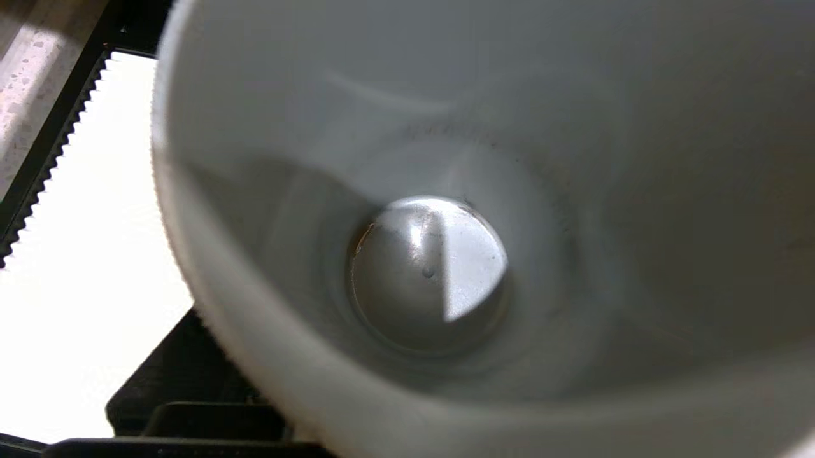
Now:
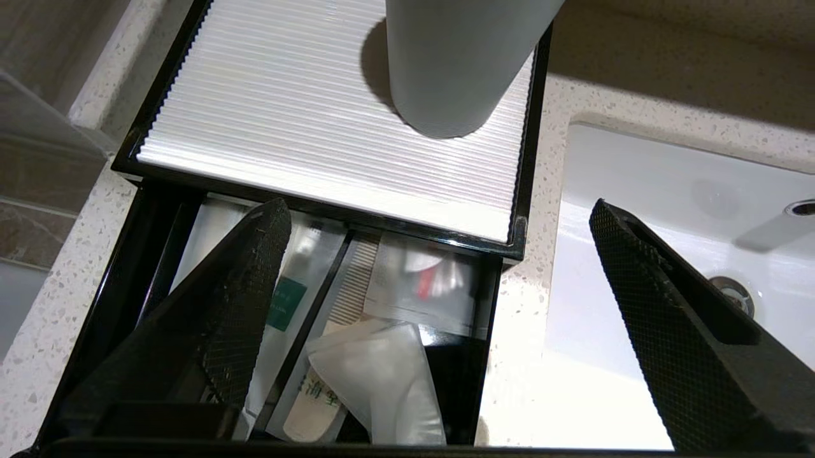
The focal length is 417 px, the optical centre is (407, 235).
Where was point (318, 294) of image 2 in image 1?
out of view
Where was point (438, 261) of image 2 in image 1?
out of view
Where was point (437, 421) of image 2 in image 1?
out of view
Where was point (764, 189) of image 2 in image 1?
out of view
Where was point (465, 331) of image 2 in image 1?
out of view
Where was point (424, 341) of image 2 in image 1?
out of view
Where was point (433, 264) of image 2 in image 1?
out of view
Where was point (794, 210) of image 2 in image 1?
out of view
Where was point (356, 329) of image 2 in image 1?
out of view
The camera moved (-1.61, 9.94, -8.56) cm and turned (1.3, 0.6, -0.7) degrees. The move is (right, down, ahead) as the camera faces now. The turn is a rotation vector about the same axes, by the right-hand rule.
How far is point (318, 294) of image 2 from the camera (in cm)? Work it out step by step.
Same point in image 1: out of view, so can't triangulate
Depth by eye ≈ 24.4 cm
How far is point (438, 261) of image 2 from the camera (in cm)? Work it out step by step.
Same point in image 1: out of view, so can't triangulate
Depth by eye ≈ 24.6 cm
